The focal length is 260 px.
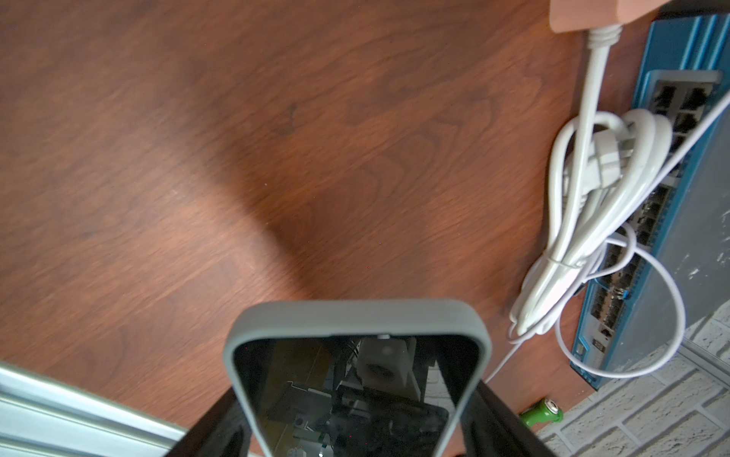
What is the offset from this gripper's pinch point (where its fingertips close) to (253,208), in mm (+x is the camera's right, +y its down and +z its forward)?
(-52, -62, 30)

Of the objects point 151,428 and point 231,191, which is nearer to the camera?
point 231,191

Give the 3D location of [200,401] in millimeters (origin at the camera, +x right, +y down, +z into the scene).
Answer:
(-110, 107, 177)

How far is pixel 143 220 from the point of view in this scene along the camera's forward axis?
0.365ft

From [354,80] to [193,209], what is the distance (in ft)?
0.30

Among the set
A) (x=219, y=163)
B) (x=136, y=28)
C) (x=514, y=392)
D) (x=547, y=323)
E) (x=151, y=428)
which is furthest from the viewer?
(x=514, y=392)

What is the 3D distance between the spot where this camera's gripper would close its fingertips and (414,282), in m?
0.11

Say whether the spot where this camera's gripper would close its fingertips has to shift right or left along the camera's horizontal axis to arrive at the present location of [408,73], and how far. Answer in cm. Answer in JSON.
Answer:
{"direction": "right", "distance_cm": 2.2}

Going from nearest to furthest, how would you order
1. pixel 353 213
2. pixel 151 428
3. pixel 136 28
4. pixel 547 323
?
pixel 136 28 → pixel 353 213 → pixel 151 428 → pixel 547 323

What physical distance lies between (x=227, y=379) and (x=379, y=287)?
12.0cm

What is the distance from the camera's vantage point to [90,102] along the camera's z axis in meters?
0.09

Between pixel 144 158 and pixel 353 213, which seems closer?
pixel 144 158

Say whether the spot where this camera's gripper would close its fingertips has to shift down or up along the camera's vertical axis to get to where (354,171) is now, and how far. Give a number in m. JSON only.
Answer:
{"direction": "up", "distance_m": 0.081}

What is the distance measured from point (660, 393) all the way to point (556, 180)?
29.08 inches

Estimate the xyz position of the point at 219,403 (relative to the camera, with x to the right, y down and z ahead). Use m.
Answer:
(-0.041, 0.047, 0.075)

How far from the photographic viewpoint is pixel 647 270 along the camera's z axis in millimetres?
227

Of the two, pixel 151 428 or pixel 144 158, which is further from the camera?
pixel 151 428

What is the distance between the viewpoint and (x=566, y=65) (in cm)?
14.5

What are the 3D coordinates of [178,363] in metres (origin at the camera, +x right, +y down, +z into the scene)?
(-0.110, 0.073, 0.155)

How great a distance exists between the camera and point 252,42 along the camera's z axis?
95mm

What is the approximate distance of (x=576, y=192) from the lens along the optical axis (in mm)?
167

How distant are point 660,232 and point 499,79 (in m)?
0.19

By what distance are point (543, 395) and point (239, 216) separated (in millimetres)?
596

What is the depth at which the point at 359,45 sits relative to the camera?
10.7cm

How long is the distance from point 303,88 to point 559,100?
0.15 metres

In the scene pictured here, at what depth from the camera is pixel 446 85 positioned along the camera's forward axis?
12.7 cm

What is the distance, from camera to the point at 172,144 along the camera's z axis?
0.334 feet
